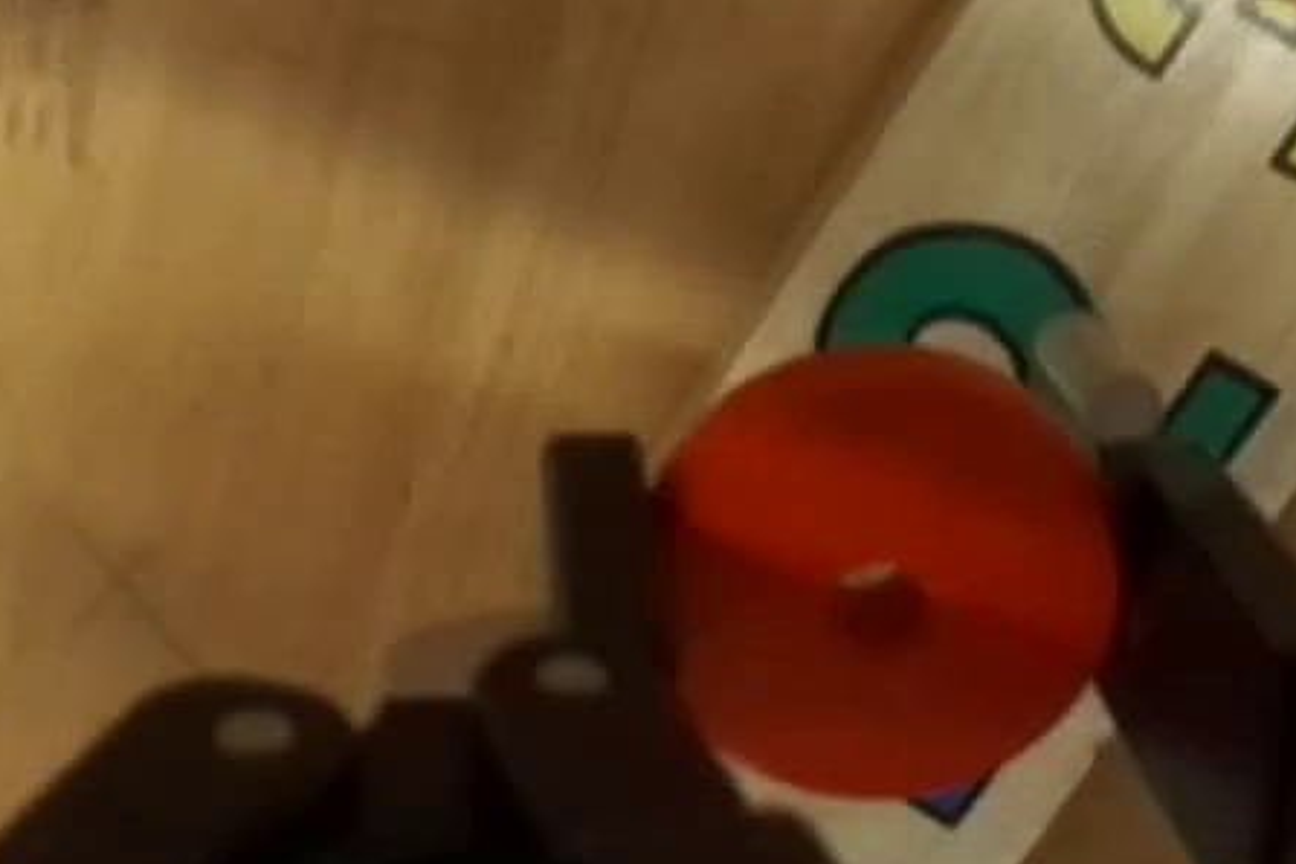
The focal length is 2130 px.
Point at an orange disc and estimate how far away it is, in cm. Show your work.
Pixel: (897, 566)
Edges: (890, 349), (890, 795)
Apparent size = 795 - 349 = 446 px
Actual size ≈ 3.5 cm
Distance = focal length * actual size / apparent size = 2130 * 3.5 / 446 = 16.7 cm
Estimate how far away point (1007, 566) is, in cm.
15.9
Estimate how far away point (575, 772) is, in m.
0.115
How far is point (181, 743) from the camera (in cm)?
11.6
